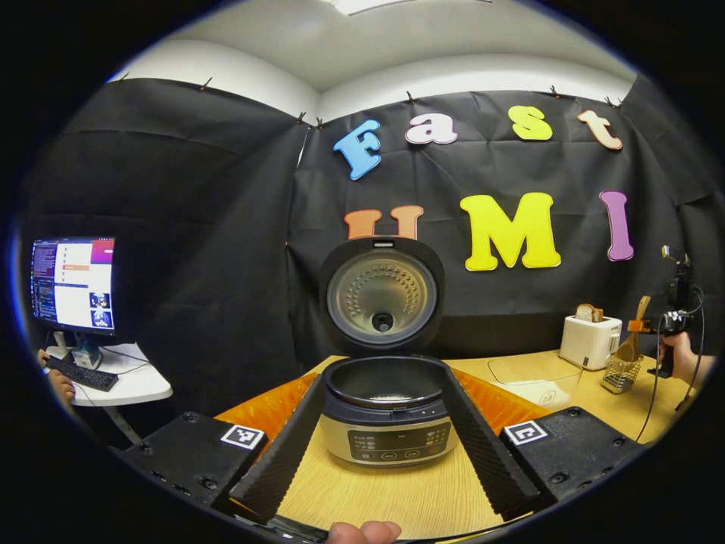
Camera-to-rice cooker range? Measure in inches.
7.8 inches.
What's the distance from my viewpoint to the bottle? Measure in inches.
Not in view.
